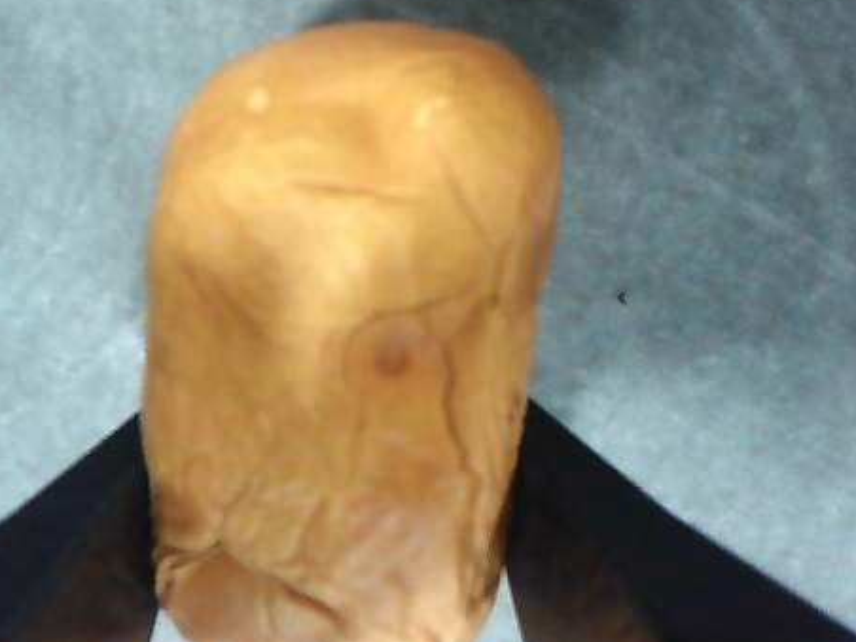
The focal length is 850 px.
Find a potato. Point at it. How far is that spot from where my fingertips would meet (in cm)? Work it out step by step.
Where the fingertips would meet: at (336, 416), depth ≈ 12.3 cm
Potato: at (349, 243), depth ≈ 8.1 cm
Ahead = object depth − fingertip depth = 8.1 − 12.3 = -4.2 cm
Right of the fingertips ≈ 0.1 cm
Down from the fingertips ≈ -2.7 cm
Total distance = √(ahead² + right² + down²) = √((-4.2)² + 0.1² + (-2.7)²) = 5.0 cm
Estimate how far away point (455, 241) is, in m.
0.082
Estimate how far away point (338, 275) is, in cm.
8.1
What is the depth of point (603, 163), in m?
0.125
